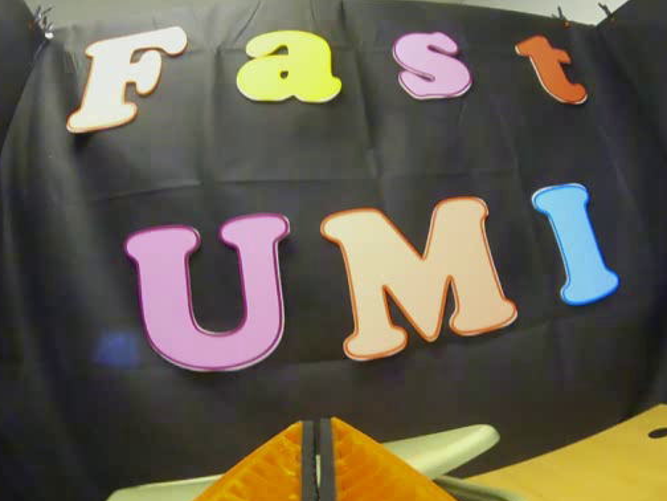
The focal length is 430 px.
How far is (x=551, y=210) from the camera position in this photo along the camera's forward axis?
0.823 metres

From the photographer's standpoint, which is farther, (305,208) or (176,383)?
(305,208)

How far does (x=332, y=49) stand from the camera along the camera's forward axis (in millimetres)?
890

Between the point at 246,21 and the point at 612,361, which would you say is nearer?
the point at 612,361

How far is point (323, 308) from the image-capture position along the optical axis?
2.330 feet

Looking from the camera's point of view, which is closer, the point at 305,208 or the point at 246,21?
the point at 305,208

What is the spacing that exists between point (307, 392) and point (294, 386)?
0.026 meters

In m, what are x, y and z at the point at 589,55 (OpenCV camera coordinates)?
(0.783, -0.651, 0.980)

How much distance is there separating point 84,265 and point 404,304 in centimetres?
58.6

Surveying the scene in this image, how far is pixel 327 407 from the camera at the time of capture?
0.674 m

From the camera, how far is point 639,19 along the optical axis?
78.7 centimetres

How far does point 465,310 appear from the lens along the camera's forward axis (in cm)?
74.3

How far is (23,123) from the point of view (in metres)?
0.738

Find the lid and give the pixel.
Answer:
[438, 445]

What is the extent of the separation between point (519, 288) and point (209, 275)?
0.580 metres

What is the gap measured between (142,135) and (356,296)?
0.548 meters

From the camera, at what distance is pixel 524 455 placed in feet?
2.314

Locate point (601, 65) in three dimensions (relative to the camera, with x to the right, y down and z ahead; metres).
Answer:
(0.806, -0.605, 0.963)
